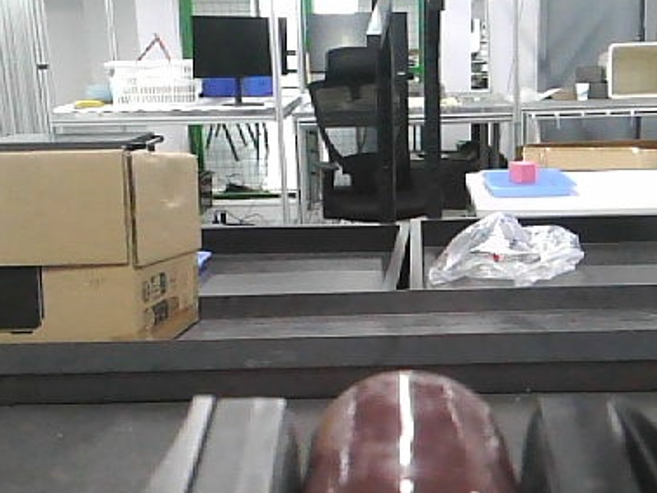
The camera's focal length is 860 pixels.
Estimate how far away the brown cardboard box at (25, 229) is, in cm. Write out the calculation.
True span ≈ 21.6 cm
Endpoints: (24, 153), (28, 341)
Span in pixels = √((28 - 24)² + (341 - 153)²) = 188 px
Depth = focal length × true span / span in pixels = 860 × 21.6 / 188 = 98.8 cm
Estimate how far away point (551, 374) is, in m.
0.971
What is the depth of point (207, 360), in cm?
97.3
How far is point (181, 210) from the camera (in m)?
1.120
